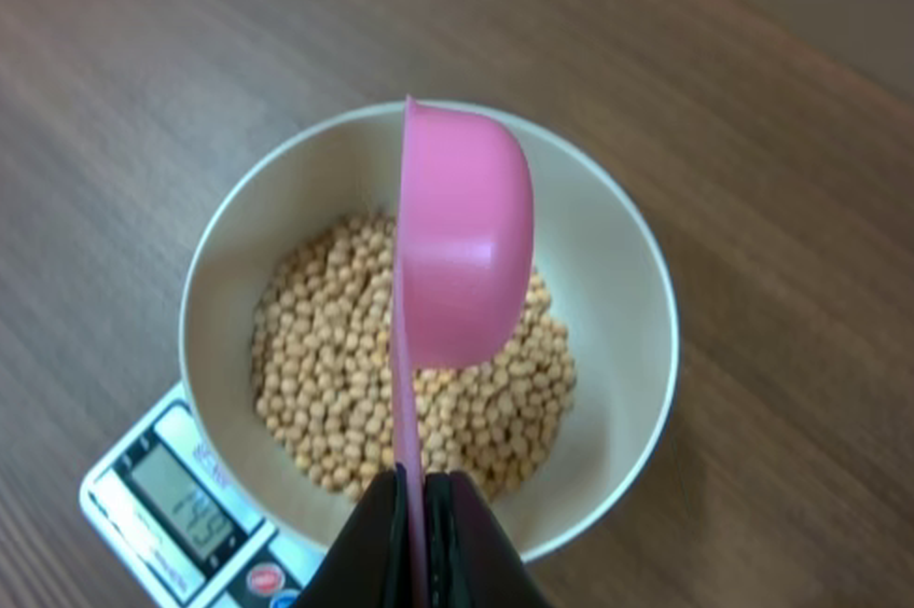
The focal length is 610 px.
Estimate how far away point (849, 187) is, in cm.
34.7
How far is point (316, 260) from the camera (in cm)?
25.4
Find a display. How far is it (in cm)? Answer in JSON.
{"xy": [196, 519], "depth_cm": 25.4}
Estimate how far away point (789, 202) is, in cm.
34.2
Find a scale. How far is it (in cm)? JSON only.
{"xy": [213, 560], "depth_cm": 24.8}
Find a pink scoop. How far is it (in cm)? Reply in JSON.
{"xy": [465, 202], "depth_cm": 13.2}
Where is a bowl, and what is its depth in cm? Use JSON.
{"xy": [325, 178], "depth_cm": 24.5}
